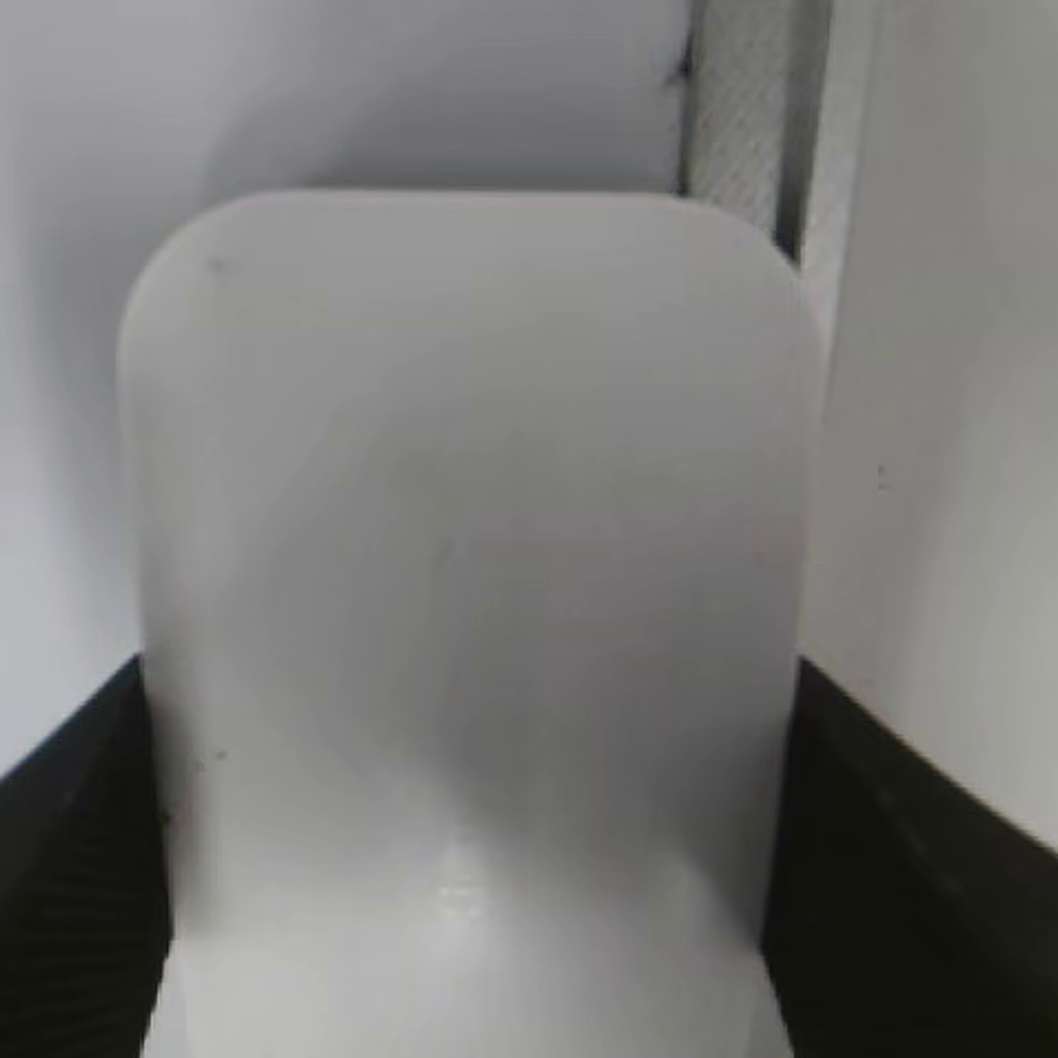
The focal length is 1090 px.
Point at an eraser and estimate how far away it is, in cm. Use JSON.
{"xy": [471, 575], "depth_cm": 9.6}
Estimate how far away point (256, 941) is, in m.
0.106
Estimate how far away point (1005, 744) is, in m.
0.151
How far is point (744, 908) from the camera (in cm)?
10.6
